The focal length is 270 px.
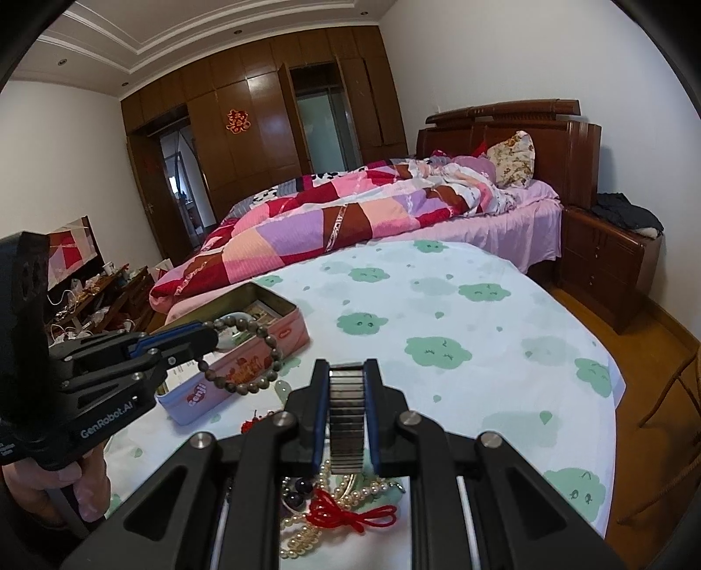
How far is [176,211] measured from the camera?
11.120 feet

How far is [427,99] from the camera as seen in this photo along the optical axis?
2.210 m

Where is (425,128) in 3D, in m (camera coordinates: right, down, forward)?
(0.957, -1.971, 2.533)

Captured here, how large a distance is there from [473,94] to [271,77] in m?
2.335

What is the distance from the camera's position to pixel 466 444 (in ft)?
0.210

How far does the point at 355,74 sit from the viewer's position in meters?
2.454

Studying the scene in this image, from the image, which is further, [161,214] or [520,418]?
[161,214]

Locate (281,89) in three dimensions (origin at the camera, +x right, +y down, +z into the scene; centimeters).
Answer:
(-73.1, -254.3, 246.5)

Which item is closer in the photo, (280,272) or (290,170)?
(280,272)

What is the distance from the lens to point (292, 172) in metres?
3.036

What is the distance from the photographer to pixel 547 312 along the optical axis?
24.8cm

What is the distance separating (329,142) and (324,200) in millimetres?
3096

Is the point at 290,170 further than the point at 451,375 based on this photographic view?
Yes

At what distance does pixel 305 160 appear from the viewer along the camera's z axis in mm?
2833

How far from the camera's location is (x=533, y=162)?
108.1 cm

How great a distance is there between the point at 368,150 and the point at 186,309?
2997 mm

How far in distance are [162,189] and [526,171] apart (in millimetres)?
4158
